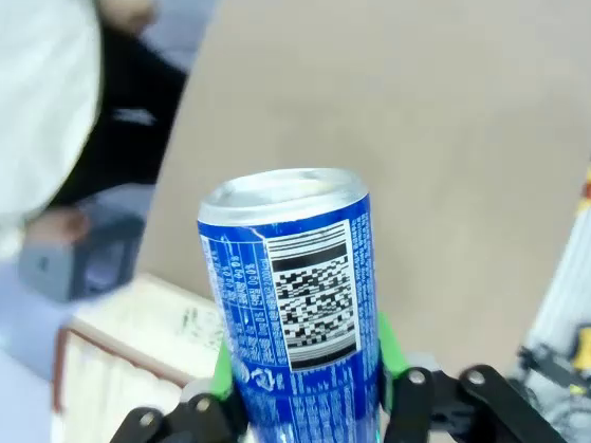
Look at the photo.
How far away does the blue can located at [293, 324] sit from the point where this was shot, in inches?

3.9 inches

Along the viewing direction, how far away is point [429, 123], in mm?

479 millimetres

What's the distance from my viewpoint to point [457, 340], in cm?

51.1 centimetres

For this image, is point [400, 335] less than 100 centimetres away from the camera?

yes

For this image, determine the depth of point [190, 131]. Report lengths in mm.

507 millimetres

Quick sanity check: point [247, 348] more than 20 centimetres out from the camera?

no

